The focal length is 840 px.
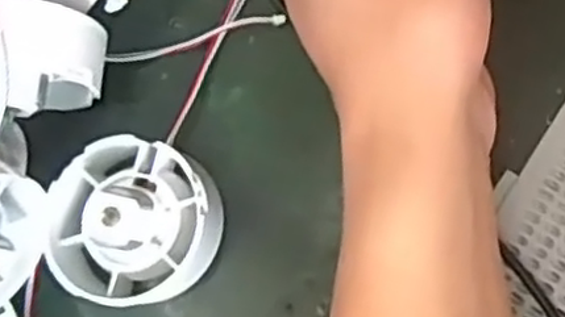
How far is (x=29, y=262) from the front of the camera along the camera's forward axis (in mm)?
290

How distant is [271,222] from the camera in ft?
1.003

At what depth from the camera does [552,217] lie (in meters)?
0.282

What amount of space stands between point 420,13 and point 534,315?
0.117 m

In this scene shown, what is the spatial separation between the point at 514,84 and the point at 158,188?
130 mm

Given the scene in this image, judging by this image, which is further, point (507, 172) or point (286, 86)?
point (286, 86)

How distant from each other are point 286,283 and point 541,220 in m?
0.091

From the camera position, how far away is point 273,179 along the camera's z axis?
31.1 centimetres

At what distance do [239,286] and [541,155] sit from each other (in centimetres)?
11.5

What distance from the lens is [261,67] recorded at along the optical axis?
31.9 centimetres

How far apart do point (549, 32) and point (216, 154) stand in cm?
13.0

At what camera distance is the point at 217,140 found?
1.029 feet

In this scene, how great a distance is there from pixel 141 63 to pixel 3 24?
2.27 inches

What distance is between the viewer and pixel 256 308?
0.293m

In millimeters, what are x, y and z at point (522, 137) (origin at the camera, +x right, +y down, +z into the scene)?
(86, -7, 292)

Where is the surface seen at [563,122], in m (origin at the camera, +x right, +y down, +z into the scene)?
(0.101, -0.012, 0.291)

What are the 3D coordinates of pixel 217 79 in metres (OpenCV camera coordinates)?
(-0.024, -0.030, 0.317)

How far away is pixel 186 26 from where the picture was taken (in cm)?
32.0

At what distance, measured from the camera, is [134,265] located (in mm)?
289
